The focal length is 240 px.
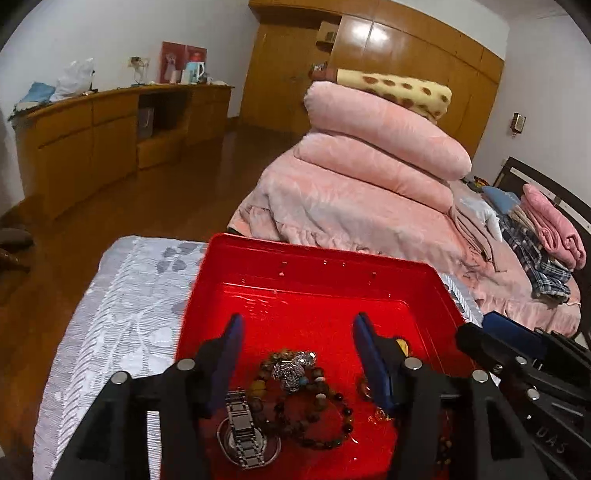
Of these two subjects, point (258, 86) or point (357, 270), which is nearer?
point (357, 270)

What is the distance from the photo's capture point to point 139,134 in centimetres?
130.3

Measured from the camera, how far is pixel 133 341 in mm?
166

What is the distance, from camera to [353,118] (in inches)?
27.67

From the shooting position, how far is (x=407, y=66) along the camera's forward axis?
2.20 metres

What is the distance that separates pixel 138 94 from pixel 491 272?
2.04 metres

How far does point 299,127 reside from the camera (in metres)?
3.34

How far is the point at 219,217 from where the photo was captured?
122.9 cm

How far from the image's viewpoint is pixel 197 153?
1941 mm

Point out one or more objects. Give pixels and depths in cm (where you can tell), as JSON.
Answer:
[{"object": "wooden sideboard", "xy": [103, 129]}, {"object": "steel watch", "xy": [244, 427], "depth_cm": 12.6}, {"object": "silver ornament", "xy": [293, 370], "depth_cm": 17.4}, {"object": "cloth-covered table", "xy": [119, 313], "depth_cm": 18.1}, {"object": "red tray", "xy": [311, 258], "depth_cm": 23.8}]

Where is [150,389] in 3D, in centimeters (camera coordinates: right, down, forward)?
(-5.1, 5.1, 6.0)

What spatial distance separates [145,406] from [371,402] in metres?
0.19

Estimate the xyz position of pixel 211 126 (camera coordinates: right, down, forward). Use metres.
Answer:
(-0.848, -1.165, 2.150)

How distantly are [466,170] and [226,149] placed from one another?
2.05 m

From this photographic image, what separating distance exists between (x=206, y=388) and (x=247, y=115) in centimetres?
399.8

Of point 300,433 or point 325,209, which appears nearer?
point 300,433

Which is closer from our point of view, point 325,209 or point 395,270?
point 395,270

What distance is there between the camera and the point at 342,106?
0.69 metres
